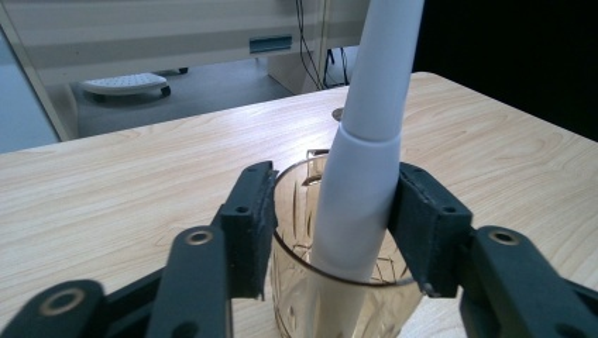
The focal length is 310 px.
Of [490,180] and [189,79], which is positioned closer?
[490,180]

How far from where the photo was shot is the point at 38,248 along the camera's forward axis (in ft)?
0.73

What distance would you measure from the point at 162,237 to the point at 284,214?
0.436 ft

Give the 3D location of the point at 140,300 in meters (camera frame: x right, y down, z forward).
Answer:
(-0.033, 0.027, 0.063)

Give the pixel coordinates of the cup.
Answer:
(310, 280)

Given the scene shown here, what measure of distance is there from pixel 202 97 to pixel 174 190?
1566 mm

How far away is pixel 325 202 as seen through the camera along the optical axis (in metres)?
0.09

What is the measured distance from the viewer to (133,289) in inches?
2.45

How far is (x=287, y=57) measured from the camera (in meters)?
1.81

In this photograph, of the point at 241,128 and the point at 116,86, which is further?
the point at 116,86

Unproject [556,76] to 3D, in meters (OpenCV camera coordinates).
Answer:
(0.760, -0.274, 0.898)

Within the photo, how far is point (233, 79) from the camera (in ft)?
6.43

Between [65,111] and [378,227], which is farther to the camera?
[65,111]

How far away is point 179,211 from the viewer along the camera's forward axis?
0.847 feet

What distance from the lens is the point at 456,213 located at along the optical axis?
7.0 cm

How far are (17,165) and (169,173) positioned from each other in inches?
5.83

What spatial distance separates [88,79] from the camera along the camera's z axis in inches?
44.06

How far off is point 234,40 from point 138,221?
1.22 meters
